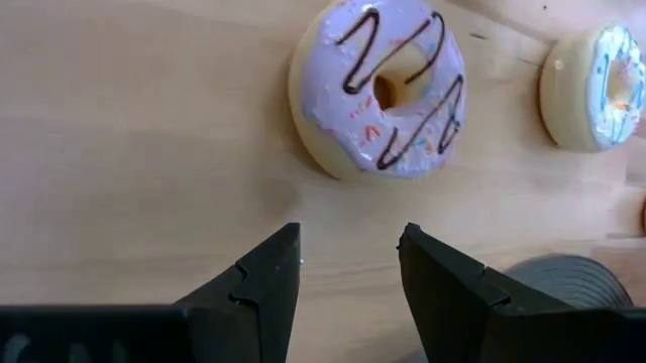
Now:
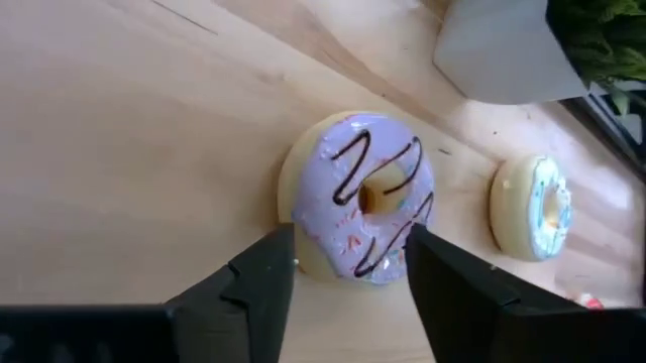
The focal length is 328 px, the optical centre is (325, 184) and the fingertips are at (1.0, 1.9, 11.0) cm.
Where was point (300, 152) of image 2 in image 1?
[304, 44]
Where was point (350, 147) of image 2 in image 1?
[357, 29]
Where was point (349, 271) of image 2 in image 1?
[371, 164]
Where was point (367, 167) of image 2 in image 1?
[380, 51]
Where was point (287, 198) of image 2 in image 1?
[297, 93]
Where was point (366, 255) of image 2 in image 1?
[388, 146]
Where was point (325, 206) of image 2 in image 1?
[335, 97]
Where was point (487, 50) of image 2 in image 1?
out of view
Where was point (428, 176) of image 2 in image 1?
[454, 57]
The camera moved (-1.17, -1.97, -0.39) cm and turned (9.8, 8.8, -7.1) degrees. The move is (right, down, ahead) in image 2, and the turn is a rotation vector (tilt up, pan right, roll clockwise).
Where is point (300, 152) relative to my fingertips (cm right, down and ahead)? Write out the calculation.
Same point in image 1: (304, 44)
Lens distortion: small
Without the rotation = (304, 44) rotated by (-9.8, -8.8, 7.1) degrees = (269, 100)
Disparity in y = 100 - 152 = -52 px
Pixels from centre = 100 - 184 = -84 px
Depth = (focal length * move down - pixels from centre * move ahead) / disparity = (328 * (-1.97) - (-84) * (-0.39)) / (-52) = (-646.16 - 32.76) / (-52) = -678.92 / (-52) = 13.1 cm
Right of the camera = (x - centre x) * depth / focal length = (300 - 325) * 13.1 / 328 = -1.0 cm
Down from the camera = (y - centre y) * depth / focal length = (152 - 184) * 13.1 / 328 = -1.3 cm
Offset = (right, down, depth) - fingertips = (-1.0, -1.3, 13.1) - (1.0, 1.9, 11.0) = (-2.0, -3.2, 2.1) cm
Is that point where the fingertips would close? no
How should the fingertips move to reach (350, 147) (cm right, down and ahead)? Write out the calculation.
Same point in image 1: (357, 29)
Lens distortion: small
Without the rotation = (357, 29) rotated by (-9.8, -8.8, 7.1) degrees = (320, 96)
Disparity in y = 96 - 147 = -51 px
Pixels from centre = 96 - 184 = -88 px
Depth = (focal length * move down - pixels from centre * move ahead) / disparity = (328 * (-1.97) - (-88) * (-0.39)) / (-51) = (-646.16 - 34.32) / (-51) = -680.48 / (-51) = 13.3 cm
Right of the camera = (x - centre x) * depth / focal length = (350 - 325) * 13.3 / 328 = 1.0 cm
Down from the camera = (y - centre y) * depth / focal length = (147 - 184) * 13.3 / 328 = -1.5 cm
Offset = (right, down, depth) - fingertips = (1.0, -1.5, 13.3) - (1.0, 1.9, 11.0) = (0.0, -3.4, 2.3) cm
Is that point where the fingertips would close? no
